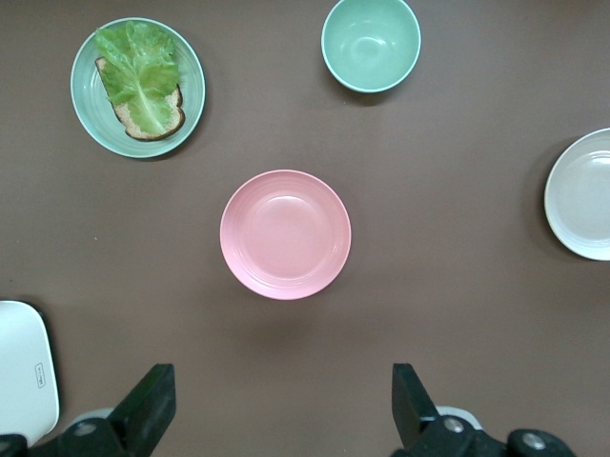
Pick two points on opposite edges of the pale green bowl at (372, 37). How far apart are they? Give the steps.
Physical size ≈ 13.5 cm
Edges: (321, 46), (419, 46)
Size in the image = 419 − 321 = 98 px
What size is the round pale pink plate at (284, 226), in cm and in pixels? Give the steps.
Physical size ≈ 19.7 cm
Edges: (285, 169), (285, 299)
Size in the image = 299 − 169 = 130 px
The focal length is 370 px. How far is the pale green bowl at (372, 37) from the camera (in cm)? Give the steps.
Distance = focal length × physical size / size in the image = 370 × 13.5 / 98 = 51.0 cm
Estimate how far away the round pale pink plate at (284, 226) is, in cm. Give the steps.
Distance = focal length × physical size / size in the image = 370 × 19.7 / 130 = 56.1 cm
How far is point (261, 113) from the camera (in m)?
0.562
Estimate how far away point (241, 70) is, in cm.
55.5
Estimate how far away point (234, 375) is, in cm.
60.8
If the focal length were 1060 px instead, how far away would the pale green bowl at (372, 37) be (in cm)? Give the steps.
Distance = focal length × physical size / size in the image = 1060 × 13.5 / 98 = 146.0 cm
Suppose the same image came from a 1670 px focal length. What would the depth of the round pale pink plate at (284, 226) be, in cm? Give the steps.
Distance = focal length × physical size / size in the image = 1670 × 19.7 / 130 = 253.1 cm
